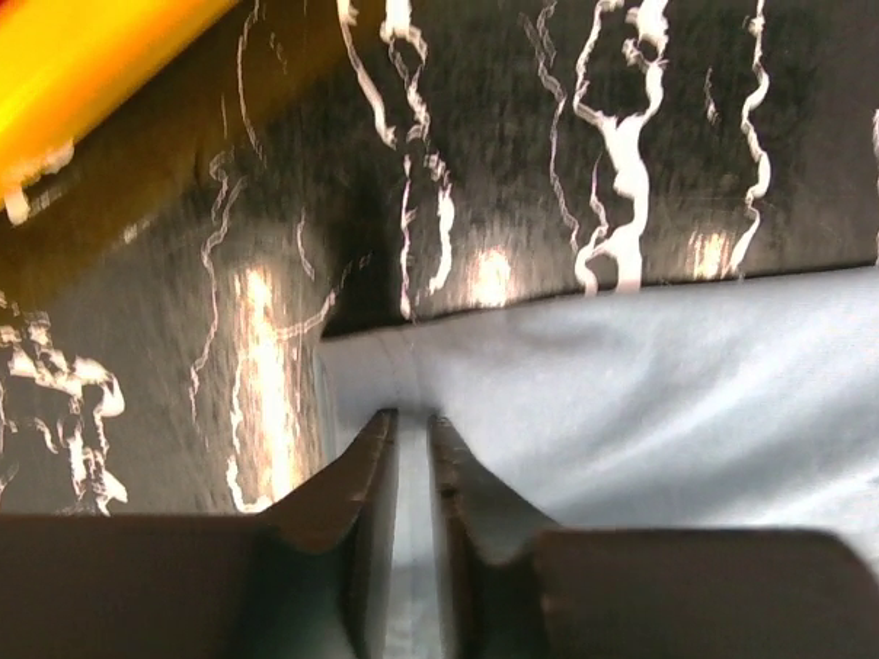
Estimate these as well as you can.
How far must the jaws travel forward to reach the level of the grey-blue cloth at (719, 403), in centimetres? 1.8
